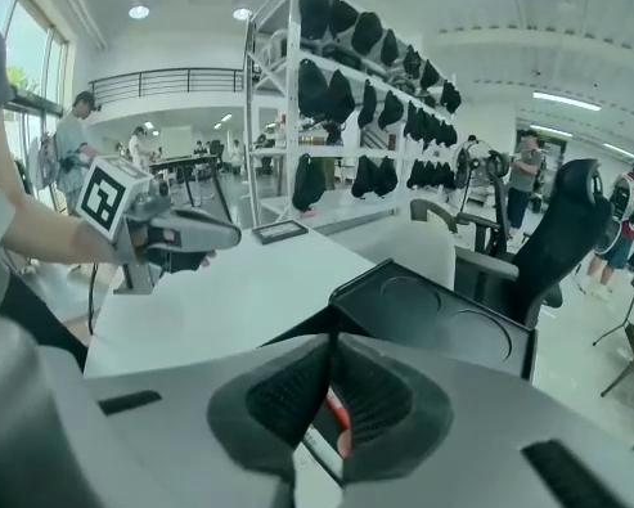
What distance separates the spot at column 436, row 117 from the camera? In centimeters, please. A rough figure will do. About 123 centimeters.
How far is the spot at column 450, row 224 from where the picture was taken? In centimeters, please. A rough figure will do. About 137 centimeters.
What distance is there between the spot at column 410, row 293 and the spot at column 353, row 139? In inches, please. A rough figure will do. About 39 inches.
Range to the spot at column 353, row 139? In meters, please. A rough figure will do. About 0.95 meters.
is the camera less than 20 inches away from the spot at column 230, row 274 Yes.
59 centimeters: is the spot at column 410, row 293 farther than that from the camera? No.
